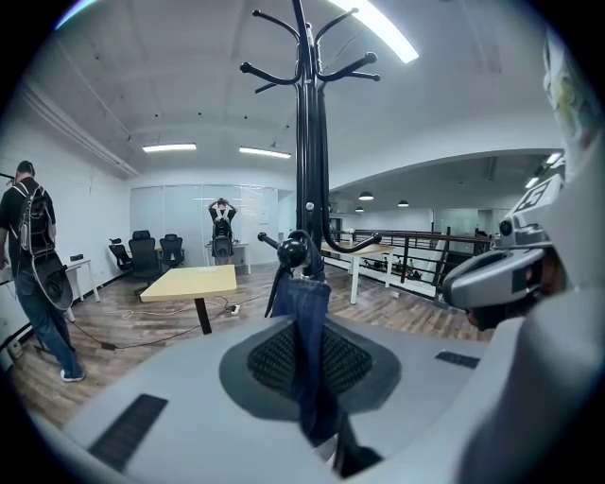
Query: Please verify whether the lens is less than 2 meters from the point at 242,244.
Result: nope
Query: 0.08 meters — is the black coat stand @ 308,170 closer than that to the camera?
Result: nope
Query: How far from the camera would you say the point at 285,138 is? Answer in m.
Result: 3.31 meters
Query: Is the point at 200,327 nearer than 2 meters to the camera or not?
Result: yep
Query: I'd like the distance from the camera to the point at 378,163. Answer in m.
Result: 2.43 meters
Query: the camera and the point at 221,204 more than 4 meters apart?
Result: nope
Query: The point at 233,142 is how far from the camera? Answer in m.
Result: 3.18 meters
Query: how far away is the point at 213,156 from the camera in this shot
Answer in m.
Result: 3.21 meters
